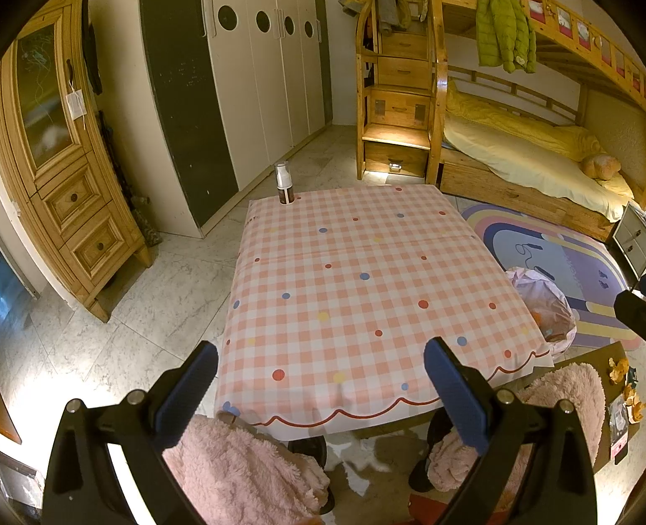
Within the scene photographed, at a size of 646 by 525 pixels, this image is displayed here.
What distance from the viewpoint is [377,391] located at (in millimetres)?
256

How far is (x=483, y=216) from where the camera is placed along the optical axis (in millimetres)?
1207

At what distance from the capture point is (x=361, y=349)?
0.974 ft

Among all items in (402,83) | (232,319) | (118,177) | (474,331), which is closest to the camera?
(474,331)

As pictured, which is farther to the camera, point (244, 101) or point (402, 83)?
point (402, 83)

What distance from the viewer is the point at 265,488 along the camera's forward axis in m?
0.18

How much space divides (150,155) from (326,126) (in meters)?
2.01

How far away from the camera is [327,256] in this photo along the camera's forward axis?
421mm

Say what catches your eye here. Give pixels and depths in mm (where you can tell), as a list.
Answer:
- wooden cabinet (59, 167)
- white wardrobe (271, 75): 1347 mm
- small pump bottle (285, 184): 523 mm
- table (363, 283): 373 mm

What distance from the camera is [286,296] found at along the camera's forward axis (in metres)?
0.36

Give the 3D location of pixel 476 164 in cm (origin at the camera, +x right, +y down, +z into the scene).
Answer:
(85.8, -56.0, 118.1)

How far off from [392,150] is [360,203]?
1149mm

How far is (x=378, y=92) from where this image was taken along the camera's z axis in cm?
140.7

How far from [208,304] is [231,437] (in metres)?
0.77

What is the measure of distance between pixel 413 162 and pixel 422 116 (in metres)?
0.36

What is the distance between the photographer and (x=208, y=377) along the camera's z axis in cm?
9.3

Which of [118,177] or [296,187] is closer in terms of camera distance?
[118,177]

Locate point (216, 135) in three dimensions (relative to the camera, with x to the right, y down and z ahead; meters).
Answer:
(-0.528, -0.638, 1.093)
